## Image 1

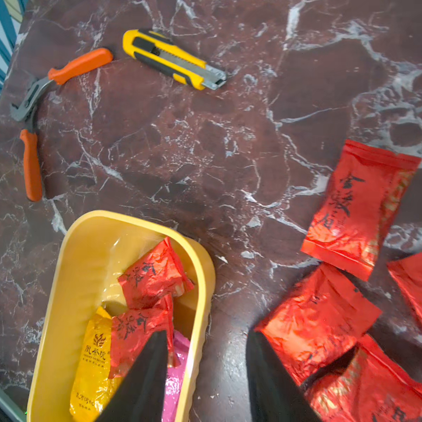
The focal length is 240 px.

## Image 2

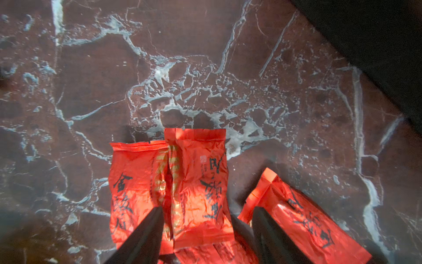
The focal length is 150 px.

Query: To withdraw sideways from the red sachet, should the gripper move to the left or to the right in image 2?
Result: left
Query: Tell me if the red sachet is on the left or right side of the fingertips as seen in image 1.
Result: right
